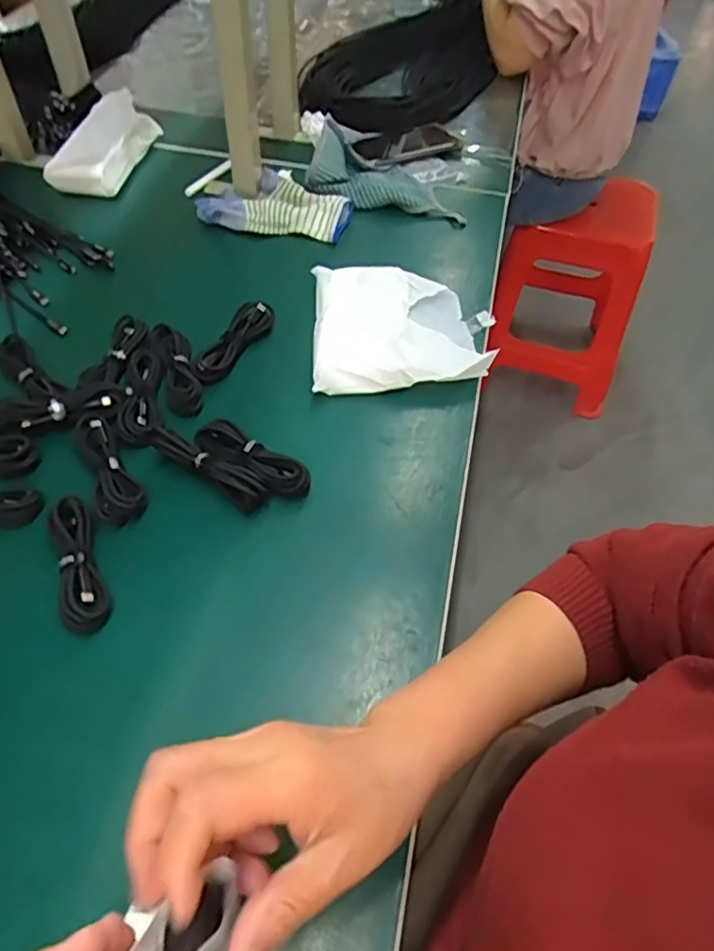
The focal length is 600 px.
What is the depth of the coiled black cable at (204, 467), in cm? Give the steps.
Edge pixels: (156, 428), (264, 504)
True span ≈ 10.8 cm
Span in the image = √((264 − 156)² + (504 − 428)²) = 132 px
Depth = focal length × true span / span in the image = 600 × 10.8 / 132 = 49.1 cm
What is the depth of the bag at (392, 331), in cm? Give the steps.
Edge pixels: (312, 351), (496, 351)
True span ≈ 18.7 cm
Span in the image = 496 − 312 = 184 px
Depth = focal length × true span / span in the image = 600 × 18.7 / 184 = 61.0 cm
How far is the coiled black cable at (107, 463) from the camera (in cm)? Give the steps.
Edge pixels: (79, 419), (134, 520)
True span ≈ 9.5 cm
Span in the image = √((134 − 79)² + (520 − 419)²) = 115 px
Depth = focal length × true span / span in the image = 600 × 9.5 / 115 = 49.6 cm
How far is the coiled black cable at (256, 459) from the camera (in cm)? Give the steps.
Edge pixels: (199, 428), (309, 491)
True span ≈ 10.7 cm
Span in the image = √((309 − 199)² + (491 − 428)²) = 127 px
Depth = focal length × true span / span in the image = 600 × 10.7 / 127 = 50.6 cm
